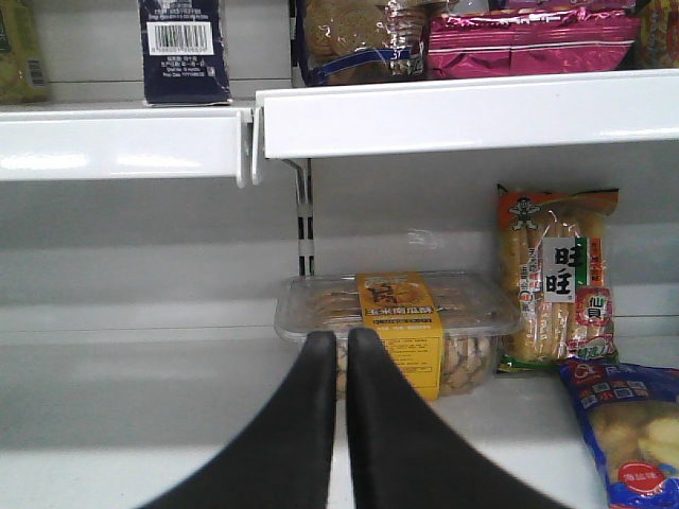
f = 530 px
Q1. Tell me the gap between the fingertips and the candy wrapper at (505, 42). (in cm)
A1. 26.7cm

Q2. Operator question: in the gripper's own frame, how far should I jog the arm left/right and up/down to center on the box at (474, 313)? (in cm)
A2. 13.5cm right, then 18.0cm down

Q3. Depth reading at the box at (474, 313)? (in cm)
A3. 50.9cm

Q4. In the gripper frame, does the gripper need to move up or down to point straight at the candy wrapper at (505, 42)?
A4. up

